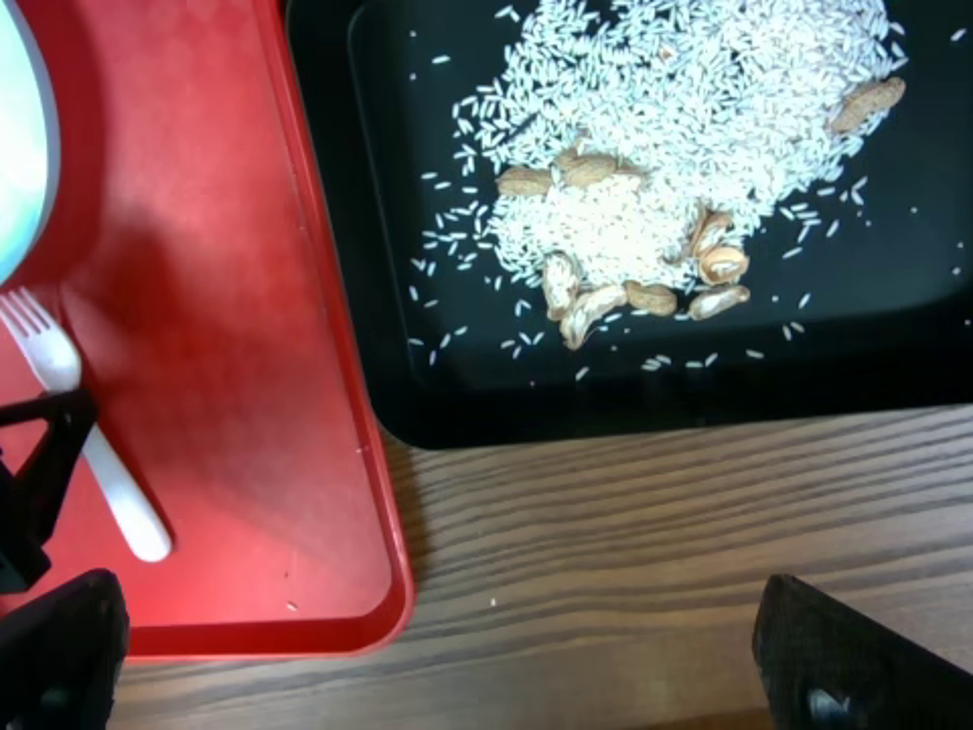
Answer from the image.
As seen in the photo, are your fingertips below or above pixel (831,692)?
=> Above
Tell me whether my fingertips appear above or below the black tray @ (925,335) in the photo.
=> Below
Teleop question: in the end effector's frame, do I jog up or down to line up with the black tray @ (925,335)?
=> Down
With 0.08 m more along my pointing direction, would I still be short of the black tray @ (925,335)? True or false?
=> True
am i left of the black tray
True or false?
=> True
